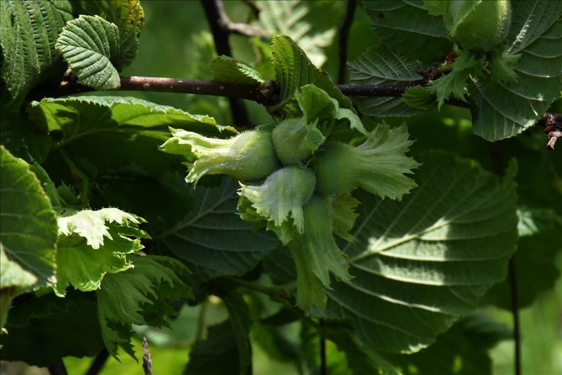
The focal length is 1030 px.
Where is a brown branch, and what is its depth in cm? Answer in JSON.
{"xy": [230, 88], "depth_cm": 40.7}
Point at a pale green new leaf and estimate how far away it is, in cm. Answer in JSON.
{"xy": [116, 119], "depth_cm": 41.2}
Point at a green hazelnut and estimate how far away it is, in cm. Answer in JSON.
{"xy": [225, 154], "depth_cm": 36.3}
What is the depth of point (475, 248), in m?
0.490
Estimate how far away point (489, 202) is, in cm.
49.2
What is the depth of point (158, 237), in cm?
48.0
